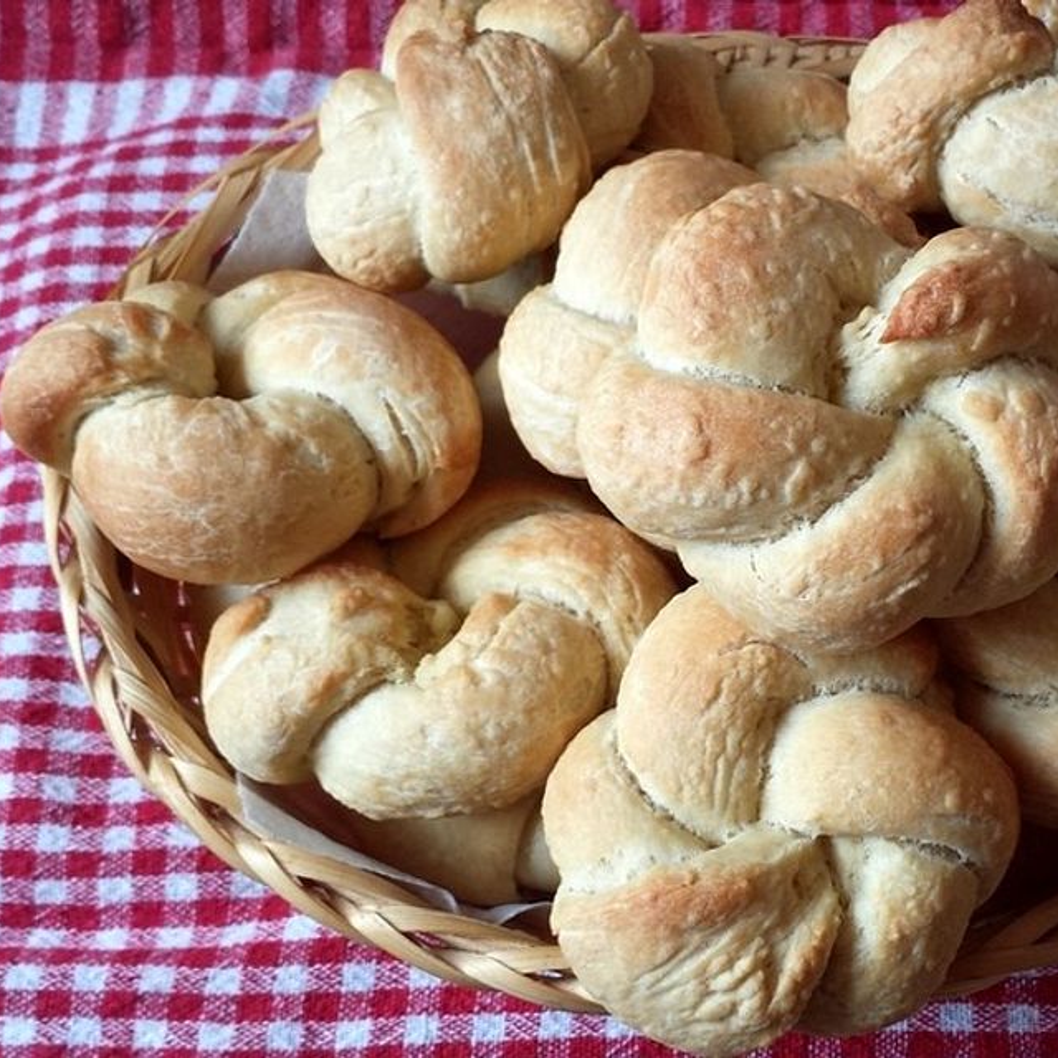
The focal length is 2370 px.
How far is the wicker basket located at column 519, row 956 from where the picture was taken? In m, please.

0.44 metres

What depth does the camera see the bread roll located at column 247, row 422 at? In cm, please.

46 centimetres

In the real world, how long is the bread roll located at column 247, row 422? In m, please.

0.09 metres

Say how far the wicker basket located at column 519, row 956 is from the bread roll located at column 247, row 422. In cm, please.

11 centimetres

